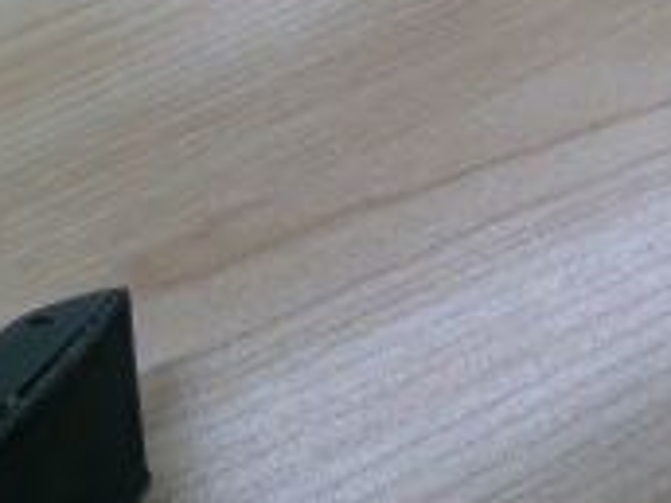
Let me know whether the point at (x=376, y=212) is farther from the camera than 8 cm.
yes
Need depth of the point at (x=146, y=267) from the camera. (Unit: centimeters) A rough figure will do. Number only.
11
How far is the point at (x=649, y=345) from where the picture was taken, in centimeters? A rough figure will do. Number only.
10
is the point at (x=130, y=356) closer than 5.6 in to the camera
yes
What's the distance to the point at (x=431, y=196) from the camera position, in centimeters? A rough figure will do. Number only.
12
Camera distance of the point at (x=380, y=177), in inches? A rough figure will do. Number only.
5
